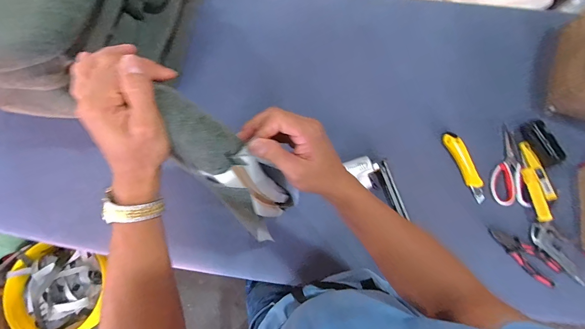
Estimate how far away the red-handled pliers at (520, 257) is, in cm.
66.1
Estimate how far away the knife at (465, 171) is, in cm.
71.2
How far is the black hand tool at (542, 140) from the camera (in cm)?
70.4
